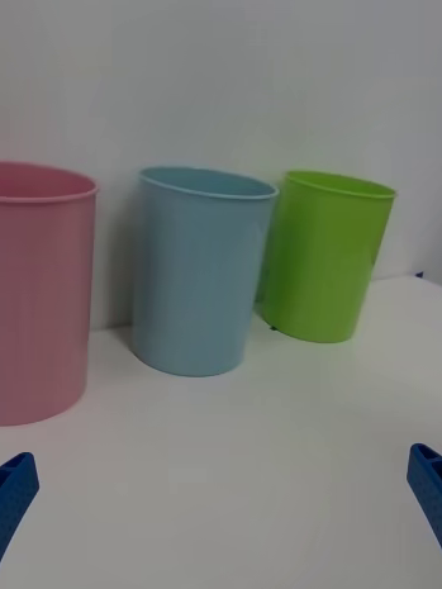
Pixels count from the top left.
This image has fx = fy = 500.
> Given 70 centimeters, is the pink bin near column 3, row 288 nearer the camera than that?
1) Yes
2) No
1
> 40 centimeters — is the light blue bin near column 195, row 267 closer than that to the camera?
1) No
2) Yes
1
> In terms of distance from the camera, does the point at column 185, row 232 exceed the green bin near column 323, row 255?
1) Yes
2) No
2
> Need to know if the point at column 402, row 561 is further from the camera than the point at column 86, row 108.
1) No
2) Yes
1
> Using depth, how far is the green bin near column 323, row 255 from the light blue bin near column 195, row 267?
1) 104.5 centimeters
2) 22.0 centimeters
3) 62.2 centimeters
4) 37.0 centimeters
2
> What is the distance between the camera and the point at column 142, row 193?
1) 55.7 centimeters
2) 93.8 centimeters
1
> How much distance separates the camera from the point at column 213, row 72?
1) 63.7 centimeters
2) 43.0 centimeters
1
